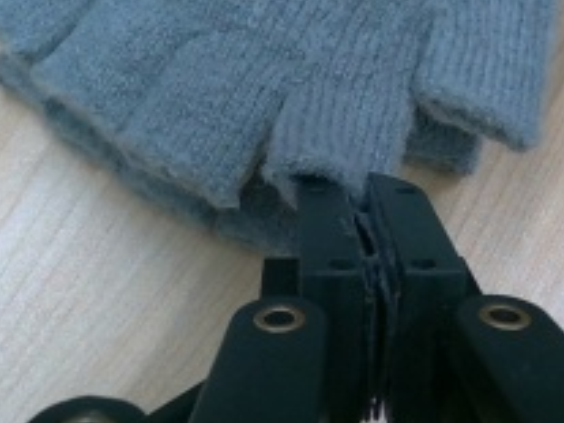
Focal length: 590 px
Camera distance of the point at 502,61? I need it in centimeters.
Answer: About 12.5 cm.
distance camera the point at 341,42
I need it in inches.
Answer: About 5.4 in.
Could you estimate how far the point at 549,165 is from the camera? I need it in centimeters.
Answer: About 15.3 cm.
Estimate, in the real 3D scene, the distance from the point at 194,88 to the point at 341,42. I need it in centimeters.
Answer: About 3.6 cm.
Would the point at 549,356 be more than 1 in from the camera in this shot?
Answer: Yes.
